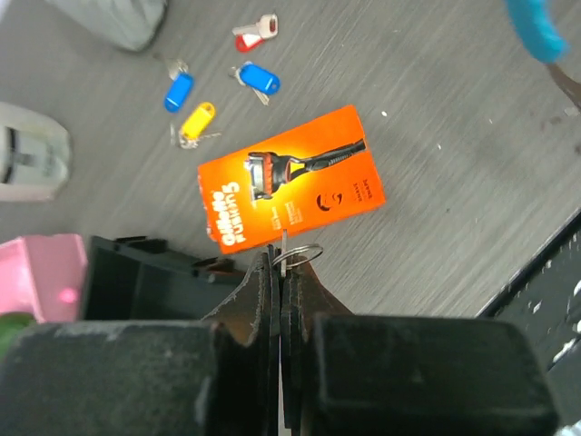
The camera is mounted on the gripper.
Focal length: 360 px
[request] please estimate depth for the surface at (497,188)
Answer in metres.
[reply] 0.325
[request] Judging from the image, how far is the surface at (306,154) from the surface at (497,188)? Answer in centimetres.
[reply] 18.0
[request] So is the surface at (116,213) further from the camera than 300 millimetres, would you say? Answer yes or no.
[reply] yes
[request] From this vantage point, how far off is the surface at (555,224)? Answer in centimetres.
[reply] 31.3
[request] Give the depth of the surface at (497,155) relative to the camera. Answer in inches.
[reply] 12.8
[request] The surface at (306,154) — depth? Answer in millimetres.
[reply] 351
